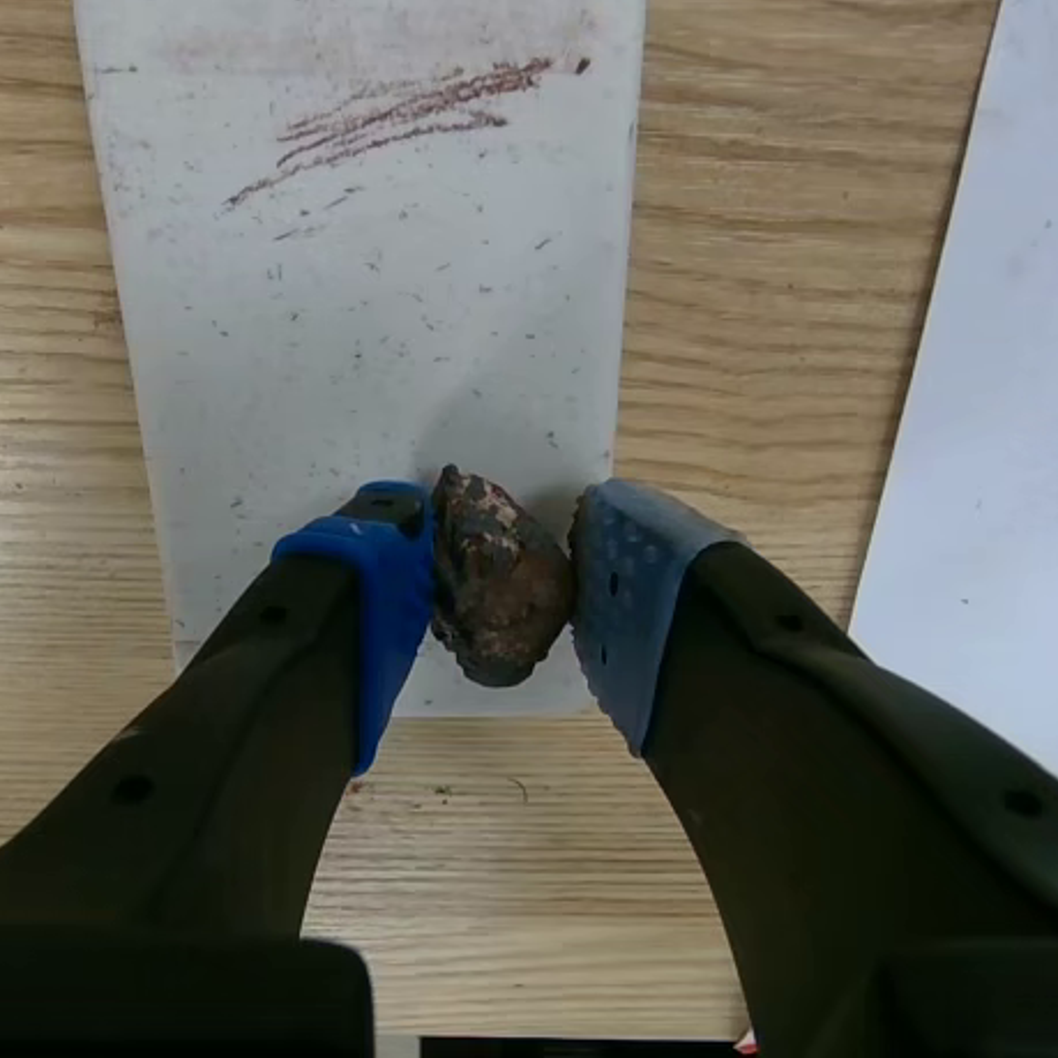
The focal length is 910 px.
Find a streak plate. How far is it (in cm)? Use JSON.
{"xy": [367, 321], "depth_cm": 10.8}
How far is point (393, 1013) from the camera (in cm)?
18.2
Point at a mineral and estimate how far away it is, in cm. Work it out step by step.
Position in the image: (494, 575)
Opposite edges: (434, 577), (572, 577)
Apparent size = 572 - 434 = 138 px
Real size ~ 2.1 cm
Depth = focal length * real size / apparent size = 910 * 2.1 / 138 = 13.8 cm
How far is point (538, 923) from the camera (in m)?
0.17
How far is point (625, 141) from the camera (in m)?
0.10
